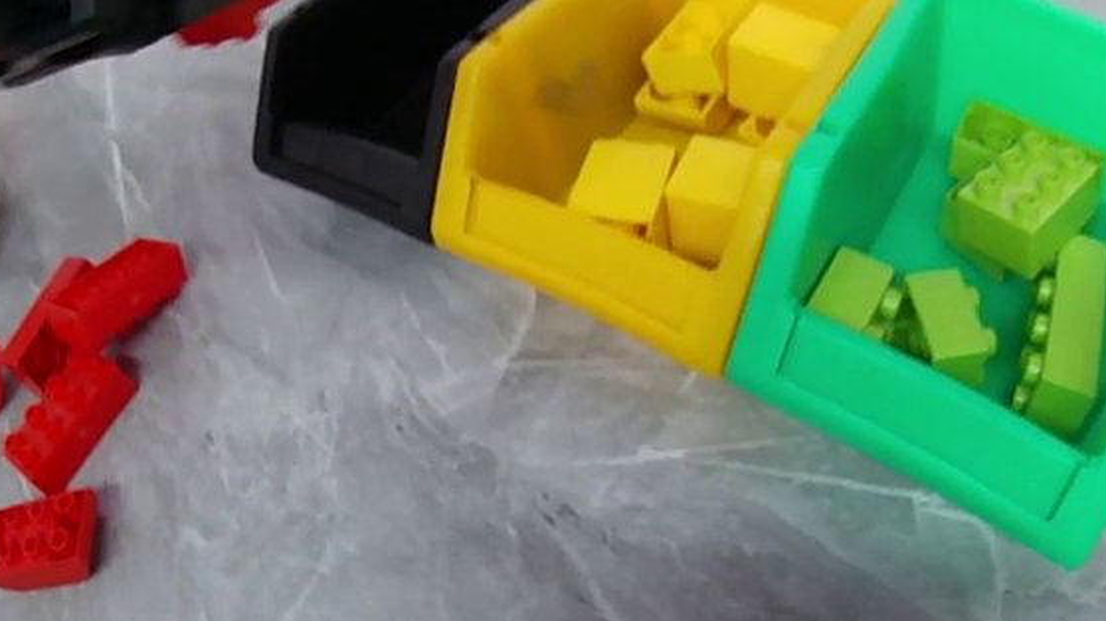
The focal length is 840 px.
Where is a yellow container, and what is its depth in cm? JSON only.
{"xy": [547, 86], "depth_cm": 29.6}
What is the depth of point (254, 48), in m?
0.504
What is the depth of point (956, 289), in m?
0.217
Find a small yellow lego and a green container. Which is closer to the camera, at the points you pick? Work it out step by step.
Small yellow lego: pixel (618, 188), depth ~ 28.0 cm
Green container: pixel (964, 38), depth ~ 25.2 cm
Compare the depths: 25.2 < 28.0
Answer: green container
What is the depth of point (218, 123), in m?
0.459
